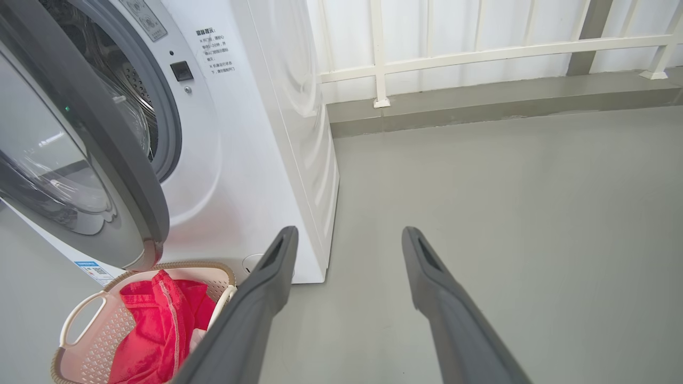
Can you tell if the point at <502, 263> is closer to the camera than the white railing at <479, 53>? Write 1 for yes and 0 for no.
1
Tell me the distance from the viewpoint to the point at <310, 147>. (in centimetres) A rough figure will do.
55 cm
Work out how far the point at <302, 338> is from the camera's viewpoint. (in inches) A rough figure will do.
20 in
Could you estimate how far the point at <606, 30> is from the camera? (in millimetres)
1024 mm
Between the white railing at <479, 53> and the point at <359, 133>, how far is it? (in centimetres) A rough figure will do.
60 cm
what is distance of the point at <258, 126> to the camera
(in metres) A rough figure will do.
0.36 m
